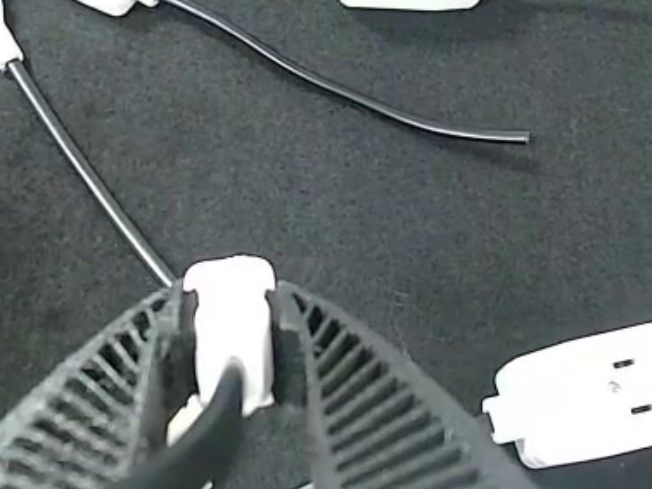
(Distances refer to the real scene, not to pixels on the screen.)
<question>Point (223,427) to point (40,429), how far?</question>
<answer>approximately 23 mm</answer>
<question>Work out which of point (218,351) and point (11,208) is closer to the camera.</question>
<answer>point (218,351)</answer>
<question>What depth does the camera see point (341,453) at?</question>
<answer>approximately 96 mm</answer>
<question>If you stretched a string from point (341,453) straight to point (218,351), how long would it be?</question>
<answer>approximately 32 mm</answer>
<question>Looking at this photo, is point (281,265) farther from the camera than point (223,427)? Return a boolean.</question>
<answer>true</answer>
